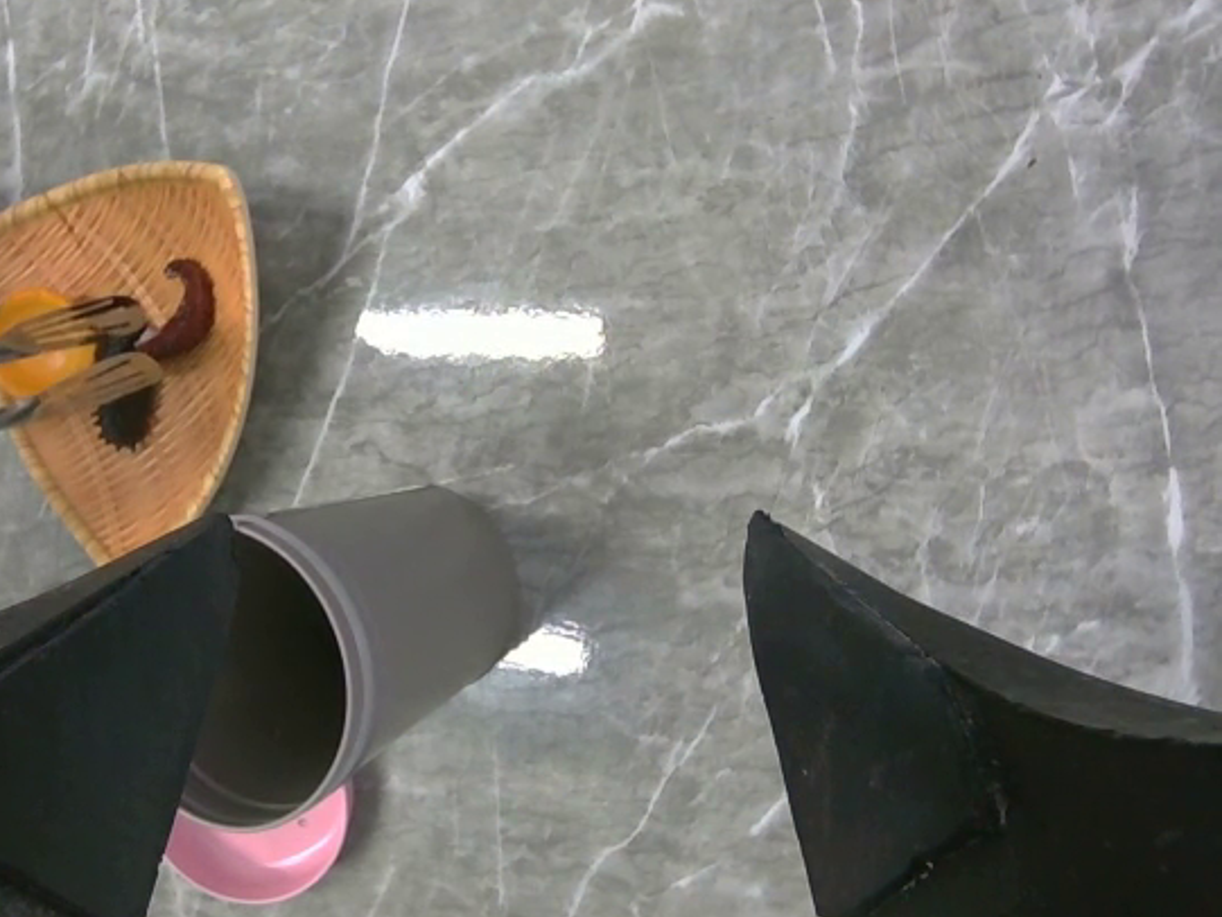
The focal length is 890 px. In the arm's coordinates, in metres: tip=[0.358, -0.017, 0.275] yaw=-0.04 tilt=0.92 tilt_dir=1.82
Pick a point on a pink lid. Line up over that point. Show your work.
Pink lid: at (240, 866)
Going straight down, the gripper lands at: (713, 463)
Gap right in the image ≈ -0.244 m
Gap up in the image ≈ -0.220 m
Image right, in the arm's axes = (cos(yaw), sin(yaw)) = (cos(-0.04), sin(-0.04)) = (0.999, -0.040)
Image up, in the arm's axes = (-sin(yaw), cos(yaw)) = (0.040, 0.999)
Move = gap right × image right + gap up × image up = -0.244 × (0.999, -0.040) + (-0.220) × (0.040, 0.999) = (-0.253, -0.210) m
Target = tip + move = (0.358, -0.017) + (-0.253, -0.210) = (0.105, -0.227) m
Length of the move = √((-0.253)² + (-0.210)²) = 0.329 m
Already lined up (within 0.02 m)? 0.329 ≥ 0.02, so no
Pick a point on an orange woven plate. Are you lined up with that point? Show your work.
Orange woven plate: at (100, 238)
Going straight down, the gripper lands at: (713, 463)
Gap right in the image ≈ -0.329 m
Gap up in the image ≈ 0.118 m
Image right, in the arm's axes = (cos(yaw), sin(yaw)) = (cos(-0.04), sin(-0.04)) = (0.999, -0.040)
Image up, in the arm's axes = (-sin(yaw), cos(yaw)) = (0.040, 0.999)
Move = gap right × image right + gap up × image up = -0.329 × (0.999, -0.040) + 0.118 × (0.040, 0.999) = (-0.324, 0.131) m
Target = tip + move = (0.358, -0.017) + (-0.324, 0.131) = (0.034, 0.114) m
Length of the move = √((-0.324)² + 0.131²) = 0.349 m
Lined up (within 0.02 m)? 0.349 ≥ 0.02, so no
